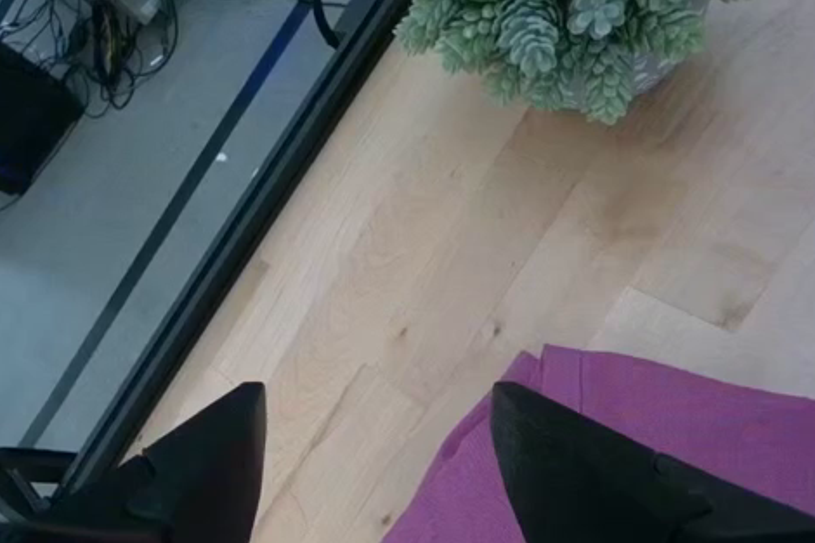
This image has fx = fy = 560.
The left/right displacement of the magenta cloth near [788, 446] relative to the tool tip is 5.7 inches right.
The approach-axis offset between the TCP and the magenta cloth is 2.6 inches.
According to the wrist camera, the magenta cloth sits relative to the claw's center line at 2.0 inches down.
